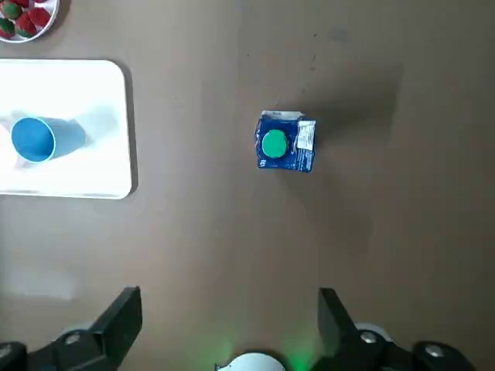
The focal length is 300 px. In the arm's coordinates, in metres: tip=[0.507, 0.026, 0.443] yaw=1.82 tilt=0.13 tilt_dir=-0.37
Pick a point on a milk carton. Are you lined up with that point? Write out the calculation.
Milk carton: at (285, 141)
Where the gripper would land: (262, 164)
Offset right in the image: about 0.036 m
Offset up in the image: about 0.059 m
Image right, in the arm's axes = (cos(yaw), sin(yaw)) = (cos(1.82), sin(1.82)) = (-0.247, 0.969)
Image up, in the arm's axes = (-sin(yaw), cos(yaw)) = (-0.969, -0.247)
Move = offset right * image right + offset up * image up = 0.036 * (-0.247, 0.969) + 0.059 * (-0.969, -0.247) = (-0.066, 0.020) m
Target = tip + move = (0.507, 0.026) + (-0.066, 0.020) = (0.441, 0.046) m
Distance to move = sqrt((-0.066)^2 + 0.020^2) = 0.069 m
Lined up (within 0.02 m)? 0.069 >= 0.02, so no
